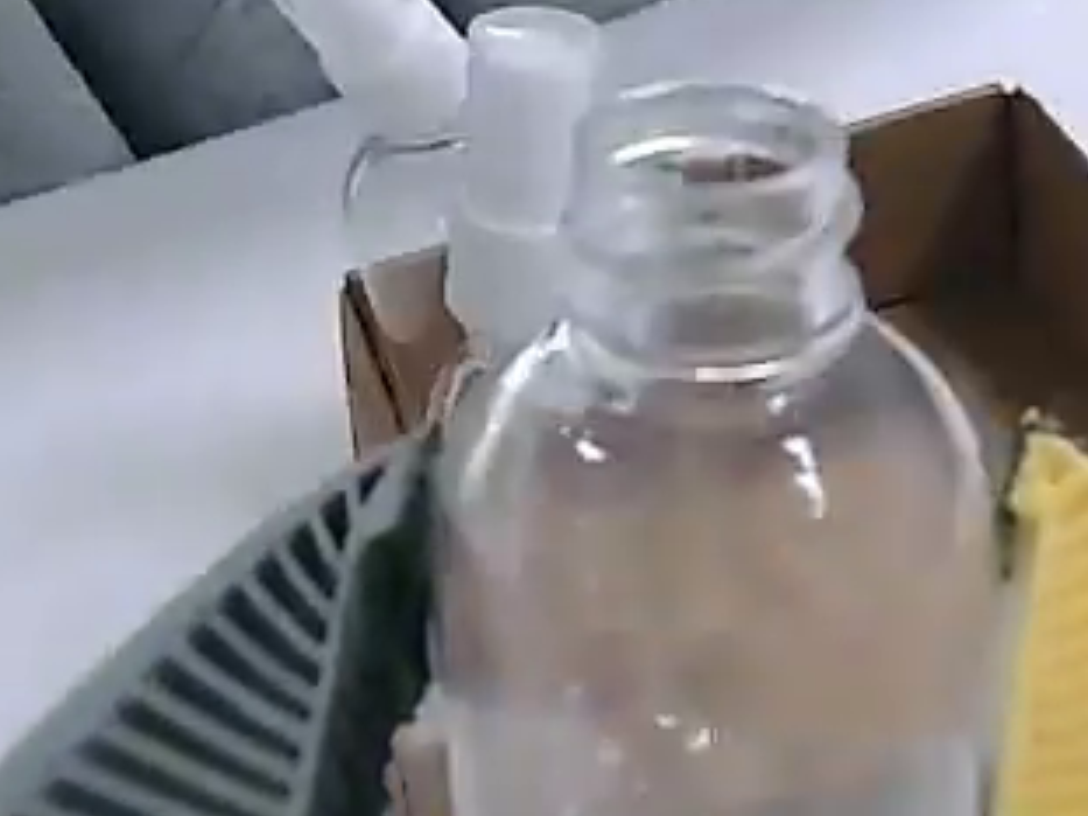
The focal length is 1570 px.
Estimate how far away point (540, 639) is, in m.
0.114
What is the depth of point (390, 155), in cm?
28.8
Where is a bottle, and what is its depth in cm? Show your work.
Pixel: (718, 534)
Opposite edges: (439, 555), (991, 555)
Span in pixels = 991 − 439 = 552 px
True span ≈ 4.0 cm
Distance from the camera = focal length × true span / span in pixels = 1570 × 4.0 / 552 = 11.4 cm
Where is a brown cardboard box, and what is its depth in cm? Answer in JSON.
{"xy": [998, 250], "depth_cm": 36.8}
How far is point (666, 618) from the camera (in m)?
0.110
